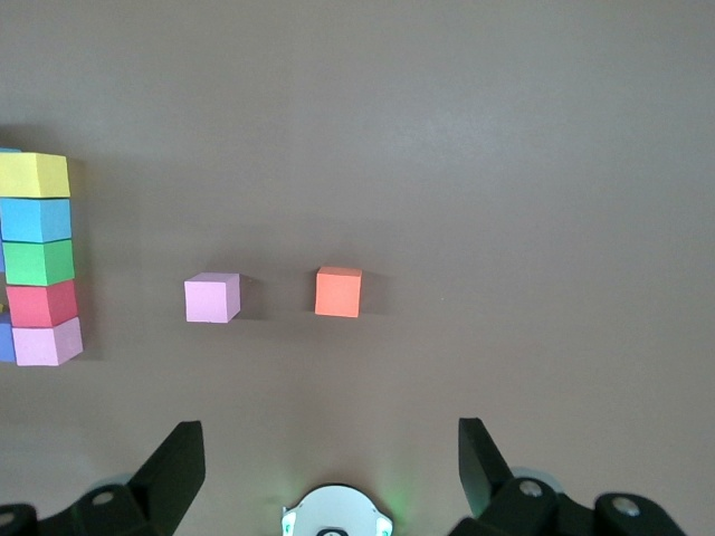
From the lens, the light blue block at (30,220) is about 0.60 m away.
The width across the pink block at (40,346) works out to 0.06 m.
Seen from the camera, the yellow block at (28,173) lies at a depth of 0.59 m.
